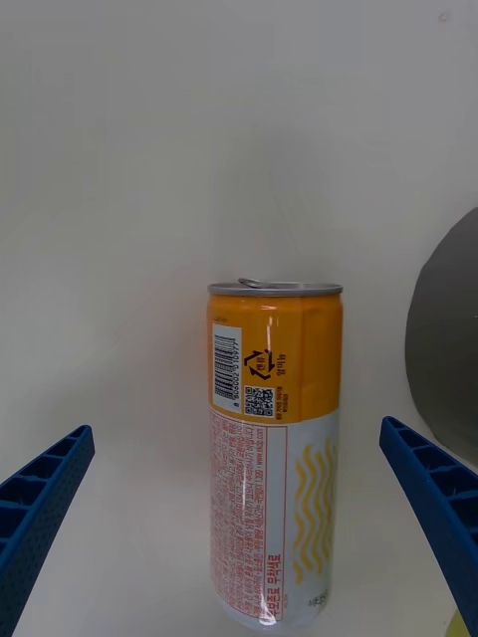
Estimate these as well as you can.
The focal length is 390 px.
**Tell me the distance from the camera to the can @ <273, 459>. (Unit: millimeters)**
135

**Out of pixel <245, 266> and pixel <329, 336>, which is closer in?**
pixel <329, 336>

**Give the depth of pixel <397, 351> relative to the camera. (Unit: millimeters)**
204

**Pixel <429, 131> is it farther from camera than pixel <101, 354>? True or false?**
True.

**For this image, determine the depth of pixel <296, 176>. (Unit: millimeters)**
177

**how far away is pixel <58, 235> from the camera in this shot
(Unit: millimeters)**
154

**Pixel <296, 176> to the can @ <273, 459>, how far (millimeters)?**
122

